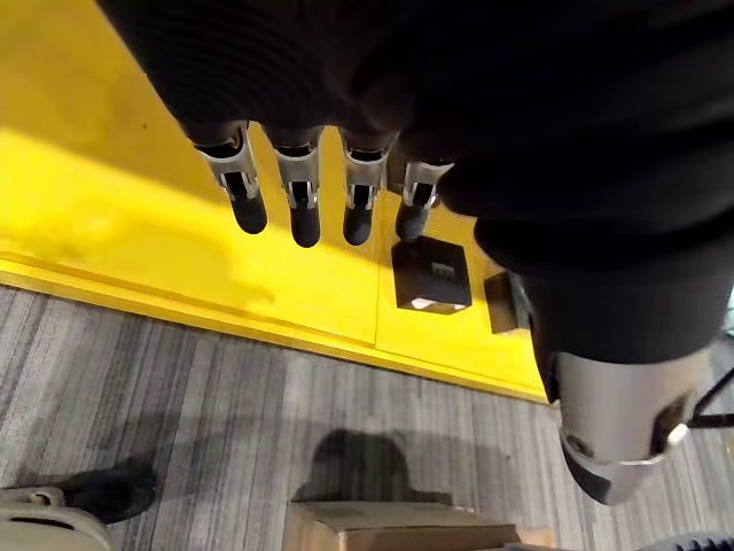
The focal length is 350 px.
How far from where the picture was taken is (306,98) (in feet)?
0.243

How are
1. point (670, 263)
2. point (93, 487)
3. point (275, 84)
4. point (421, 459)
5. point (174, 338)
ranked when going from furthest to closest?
point (421, 459) > point (174, 338) > point (93, 487) > point (275, 84) > point (670, 263)

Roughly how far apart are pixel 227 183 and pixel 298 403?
0.528 metres

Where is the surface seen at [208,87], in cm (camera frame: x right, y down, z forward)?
(-3.5, -4.1, 7.2)

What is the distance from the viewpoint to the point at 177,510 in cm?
48.2

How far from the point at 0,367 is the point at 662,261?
2.162 feet

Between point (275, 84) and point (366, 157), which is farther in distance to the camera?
point (366, 157)

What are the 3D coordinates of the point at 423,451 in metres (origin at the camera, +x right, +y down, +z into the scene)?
(0.093, 0.324, 0.683)

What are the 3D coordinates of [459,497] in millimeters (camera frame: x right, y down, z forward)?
(165, 419, 691)

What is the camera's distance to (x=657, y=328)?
0.061 m

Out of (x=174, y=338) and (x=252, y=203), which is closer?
(x=252, y=203)

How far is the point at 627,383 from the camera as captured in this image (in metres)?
0.076

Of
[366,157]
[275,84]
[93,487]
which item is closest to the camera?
[275,84]

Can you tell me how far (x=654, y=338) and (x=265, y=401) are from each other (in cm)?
59.2

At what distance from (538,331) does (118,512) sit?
21.98 inches

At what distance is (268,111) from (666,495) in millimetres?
1420

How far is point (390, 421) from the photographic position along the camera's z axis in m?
0.670

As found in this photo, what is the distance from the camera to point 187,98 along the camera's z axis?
76 mm

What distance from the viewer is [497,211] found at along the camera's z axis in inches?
2.55

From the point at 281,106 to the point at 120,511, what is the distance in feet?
1.819

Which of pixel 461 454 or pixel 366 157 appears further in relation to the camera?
pixel 461 454

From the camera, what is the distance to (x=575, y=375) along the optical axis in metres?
0.084

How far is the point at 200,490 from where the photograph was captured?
1.643ft
